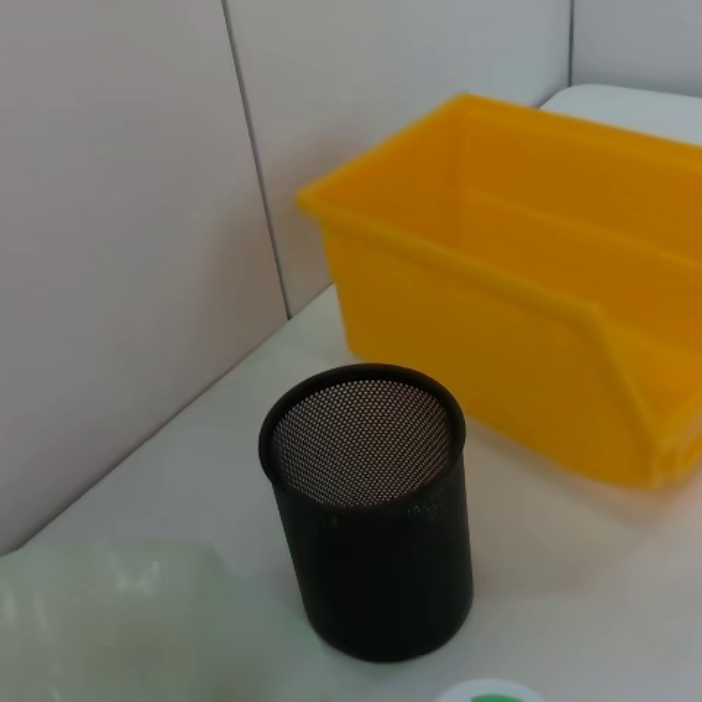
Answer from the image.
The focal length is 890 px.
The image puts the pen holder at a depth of thirty-three centimetres.
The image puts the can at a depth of thirty-five centimetres.
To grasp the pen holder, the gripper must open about seven centimetres.
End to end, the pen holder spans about thirteen centimetres.
